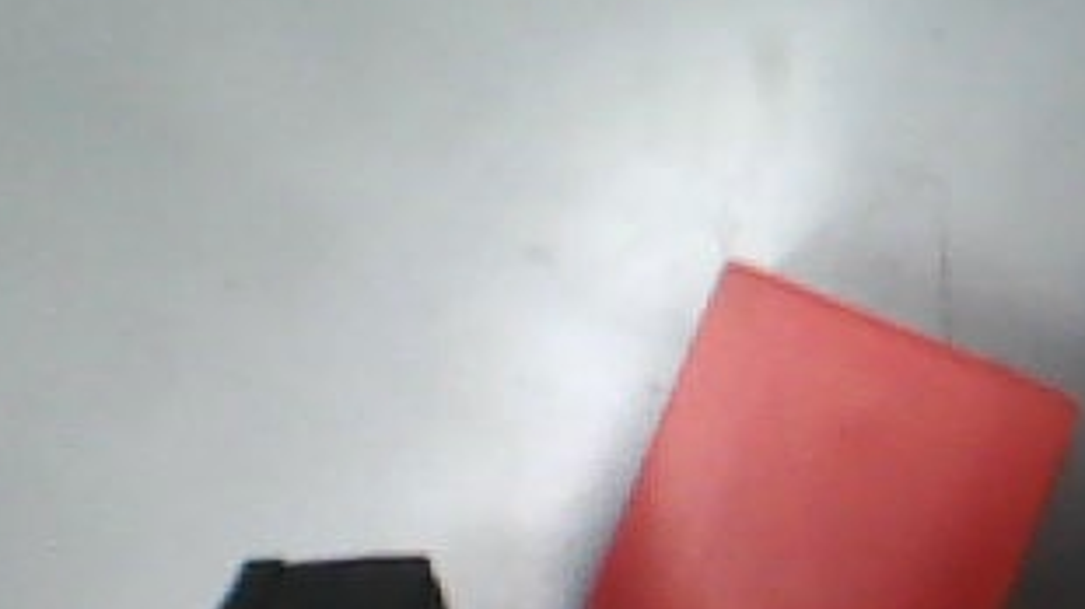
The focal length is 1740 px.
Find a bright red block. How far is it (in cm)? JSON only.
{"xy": [848, 474], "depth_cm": 15.5}
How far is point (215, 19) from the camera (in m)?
0.200
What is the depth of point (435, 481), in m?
0.194
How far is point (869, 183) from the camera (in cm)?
19.3
